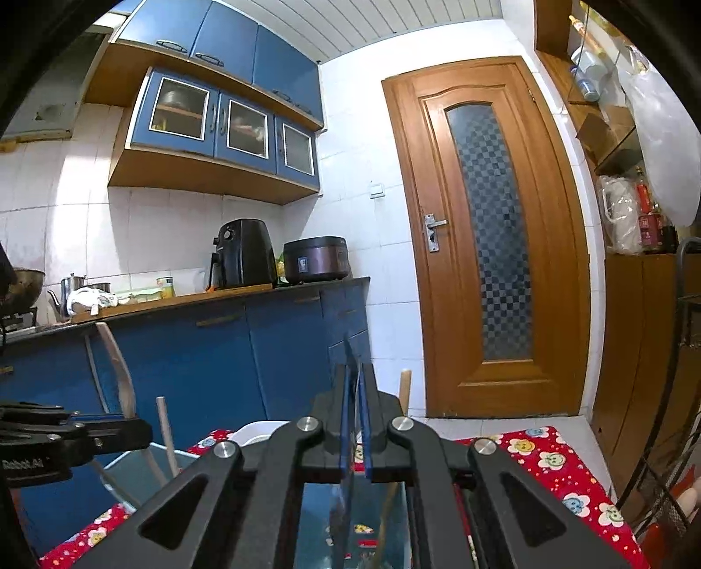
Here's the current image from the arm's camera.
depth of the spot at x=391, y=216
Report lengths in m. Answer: 1.318m.
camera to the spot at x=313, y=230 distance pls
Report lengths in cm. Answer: 154.8cm.
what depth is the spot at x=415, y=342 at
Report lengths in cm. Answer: 135.6cm.
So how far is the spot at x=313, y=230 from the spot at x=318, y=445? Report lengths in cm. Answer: 156.6cm.
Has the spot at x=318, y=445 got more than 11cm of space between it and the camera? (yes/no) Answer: No.
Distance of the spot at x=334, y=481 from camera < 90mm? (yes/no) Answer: Yes.
